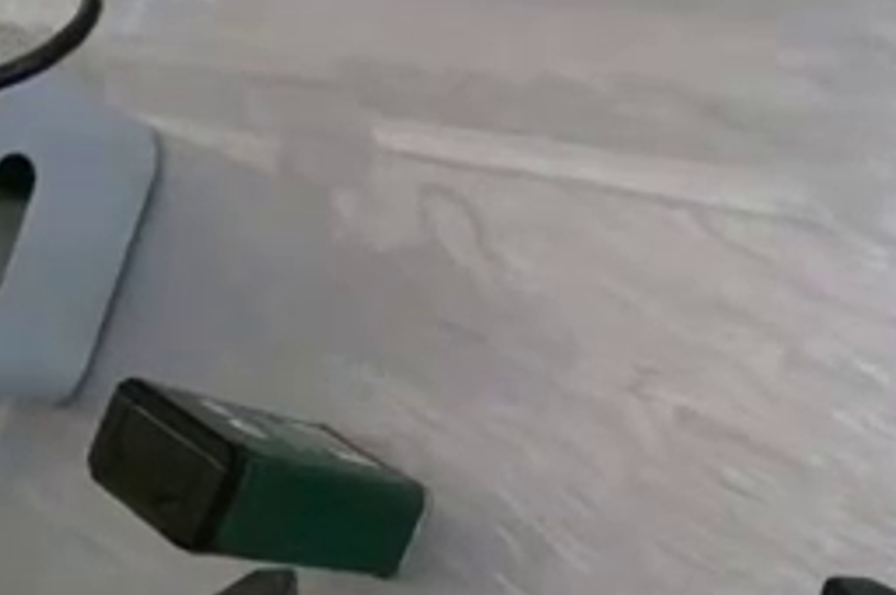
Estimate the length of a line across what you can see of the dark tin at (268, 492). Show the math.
True size ≈ 9.8 cm
Endpoints: (91, 445), (415, 531)
Size in the image = √((415 − 91)² + (531 − 445)²) = 335 px
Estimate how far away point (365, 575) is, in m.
0.359
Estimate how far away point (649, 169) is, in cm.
32.5
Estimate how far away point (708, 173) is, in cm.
31.3
